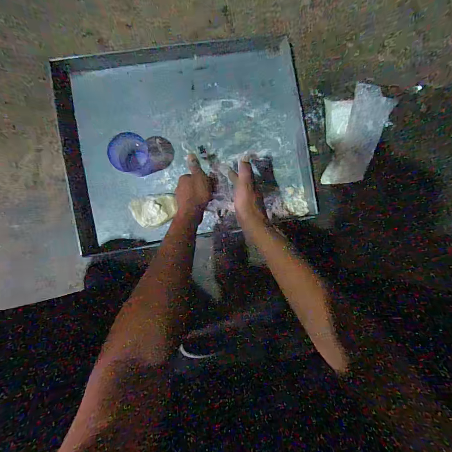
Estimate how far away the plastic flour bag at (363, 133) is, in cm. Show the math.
Opposite edges: (357, 82), (357, 181)
Real size ≈ 20.1 cm
Size in pixels = 181 - 82 = 99 px
Focal length ≈ 290 px
Distance from the camera = focal length × real size / size in pixels = 290 × 20.1 / 99 = 58.9 cm
